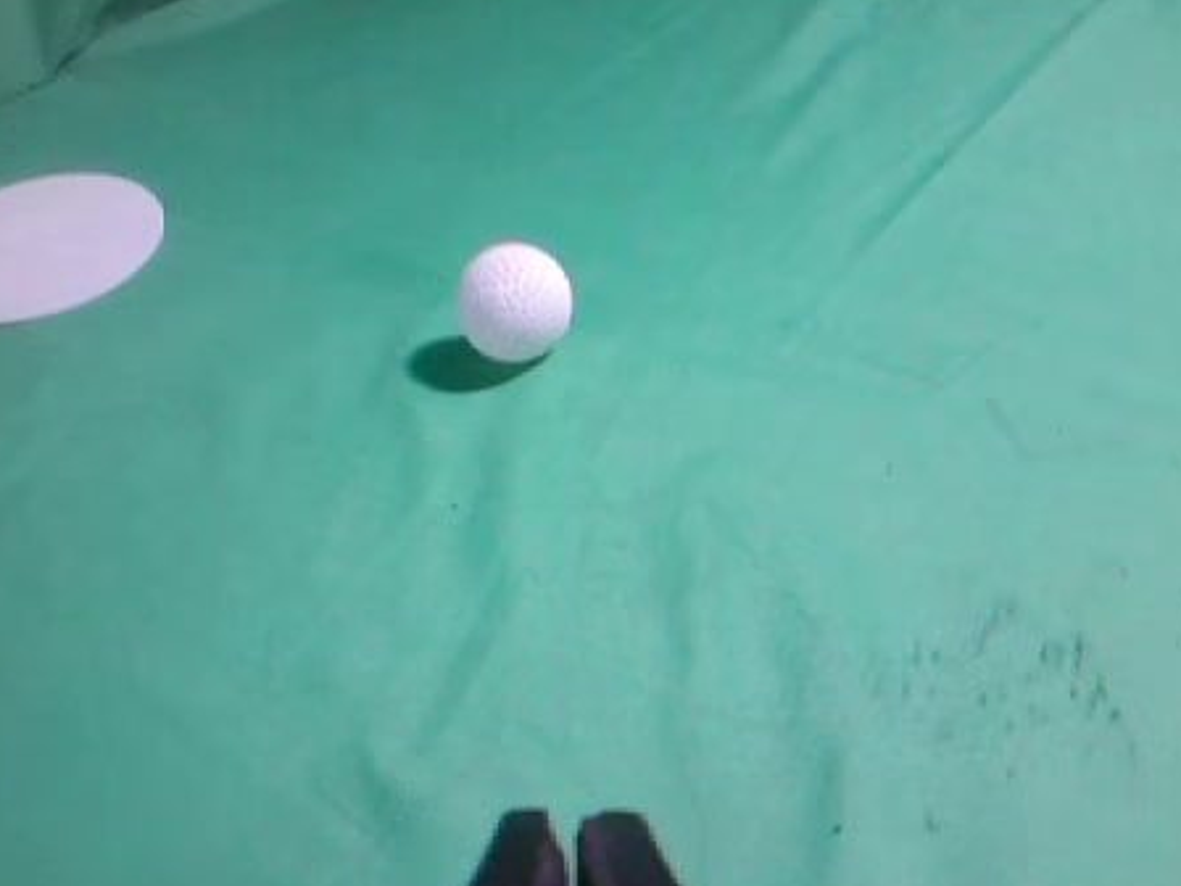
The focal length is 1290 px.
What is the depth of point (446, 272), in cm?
52.9
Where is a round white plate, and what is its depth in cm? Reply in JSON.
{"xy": [46, 243], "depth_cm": 61.1}
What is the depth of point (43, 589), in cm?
41.5
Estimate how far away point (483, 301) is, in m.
0.440
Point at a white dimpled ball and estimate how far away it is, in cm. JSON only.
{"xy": [515, 288], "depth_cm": 43.8}
